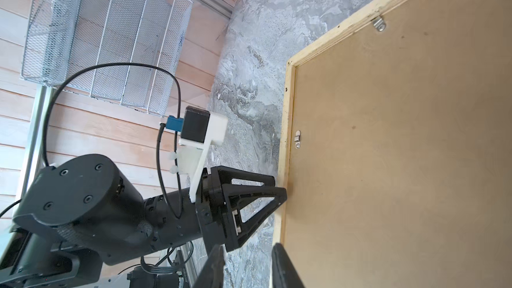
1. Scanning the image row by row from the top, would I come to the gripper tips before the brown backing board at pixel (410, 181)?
no
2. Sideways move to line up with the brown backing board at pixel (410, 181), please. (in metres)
0.128m to the right
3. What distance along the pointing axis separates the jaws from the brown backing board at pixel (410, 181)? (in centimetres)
5.9cm
